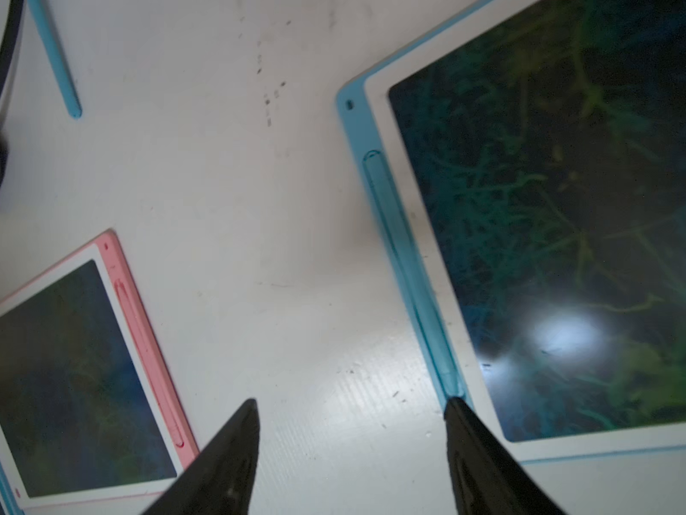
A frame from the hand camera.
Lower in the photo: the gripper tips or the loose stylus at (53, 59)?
the gripper tips
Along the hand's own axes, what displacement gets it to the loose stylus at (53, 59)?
left by 216 mm, up by 113 mm, forward by 184 mm
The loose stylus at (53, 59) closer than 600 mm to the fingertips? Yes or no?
yes
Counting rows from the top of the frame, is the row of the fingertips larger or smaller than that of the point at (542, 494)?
smaller
